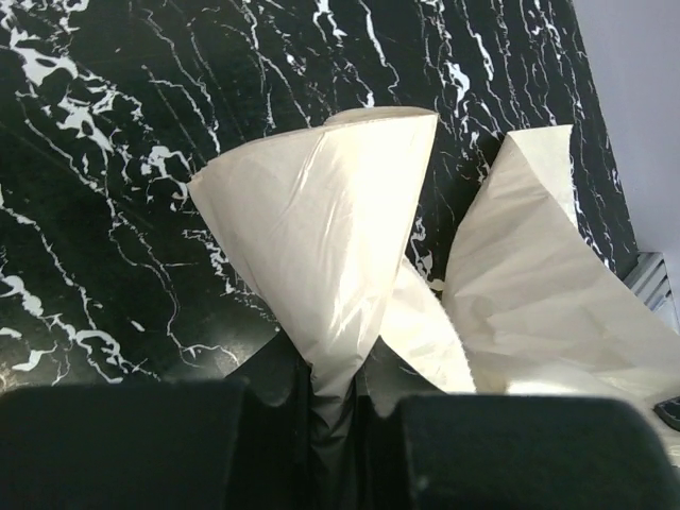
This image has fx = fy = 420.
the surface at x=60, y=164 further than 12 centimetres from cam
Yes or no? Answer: yes
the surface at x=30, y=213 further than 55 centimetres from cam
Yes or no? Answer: no
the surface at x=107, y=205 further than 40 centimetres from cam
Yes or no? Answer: no
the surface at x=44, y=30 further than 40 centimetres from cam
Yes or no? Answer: no
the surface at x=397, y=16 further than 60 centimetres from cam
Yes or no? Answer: no
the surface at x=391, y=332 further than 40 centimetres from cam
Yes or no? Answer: no
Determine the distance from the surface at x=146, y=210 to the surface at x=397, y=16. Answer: 29.7 centimetres
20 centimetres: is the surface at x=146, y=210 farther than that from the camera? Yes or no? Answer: yes
